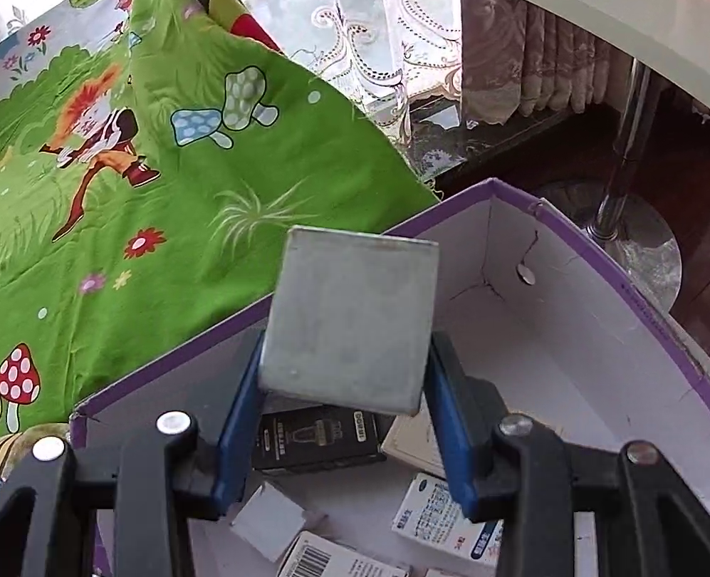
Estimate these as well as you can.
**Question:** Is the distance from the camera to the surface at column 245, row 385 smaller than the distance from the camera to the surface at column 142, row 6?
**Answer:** Yes.

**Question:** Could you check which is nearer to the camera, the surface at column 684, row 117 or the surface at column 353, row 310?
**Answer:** The surface at column 353, row 310.

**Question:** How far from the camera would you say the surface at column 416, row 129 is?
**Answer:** 107.7 cm.

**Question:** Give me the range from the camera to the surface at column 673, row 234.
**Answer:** 83.1 cm.

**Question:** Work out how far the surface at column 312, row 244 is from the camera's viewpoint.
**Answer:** 11.1 cm.

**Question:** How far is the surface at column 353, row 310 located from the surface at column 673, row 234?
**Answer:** 104.9 cm.

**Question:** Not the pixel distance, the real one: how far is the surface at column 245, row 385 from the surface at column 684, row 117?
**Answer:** 154.5 cm.

